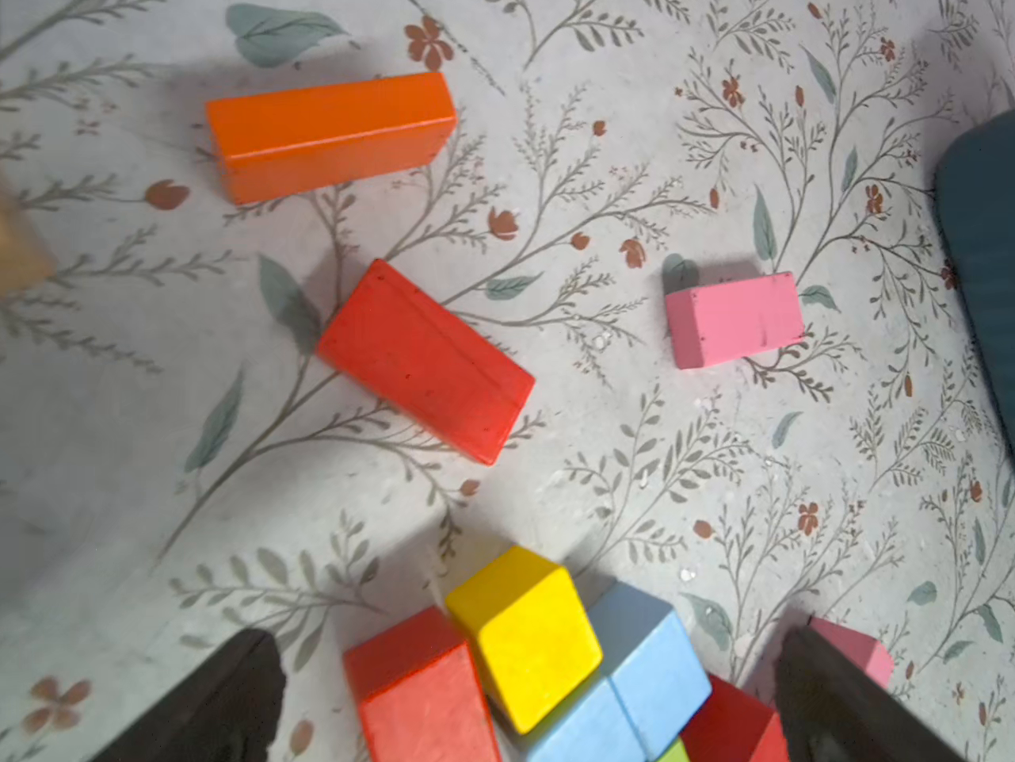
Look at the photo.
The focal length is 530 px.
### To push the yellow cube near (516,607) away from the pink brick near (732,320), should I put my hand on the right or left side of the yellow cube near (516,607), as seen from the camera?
right

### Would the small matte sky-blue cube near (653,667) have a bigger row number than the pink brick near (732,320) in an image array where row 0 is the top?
yes

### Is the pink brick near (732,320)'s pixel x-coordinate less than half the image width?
no

